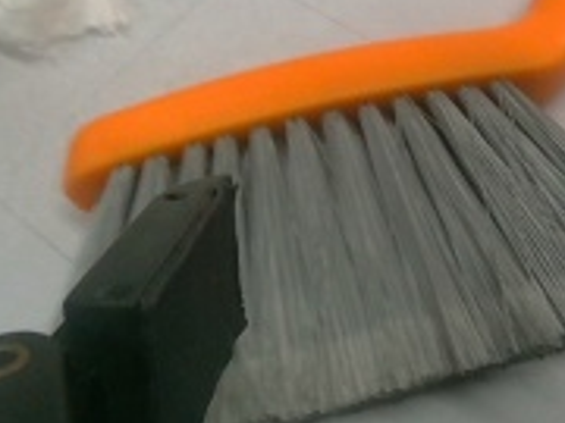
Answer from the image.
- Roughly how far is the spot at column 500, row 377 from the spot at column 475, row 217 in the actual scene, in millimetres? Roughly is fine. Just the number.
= 34
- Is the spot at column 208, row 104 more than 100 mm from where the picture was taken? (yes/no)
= yes
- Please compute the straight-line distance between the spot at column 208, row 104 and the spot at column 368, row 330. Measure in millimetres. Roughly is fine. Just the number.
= 67
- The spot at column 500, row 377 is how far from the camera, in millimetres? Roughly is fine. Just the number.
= 137
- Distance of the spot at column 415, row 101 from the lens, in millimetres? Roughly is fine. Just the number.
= 159
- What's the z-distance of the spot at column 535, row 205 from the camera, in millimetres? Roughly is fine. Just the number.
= 133
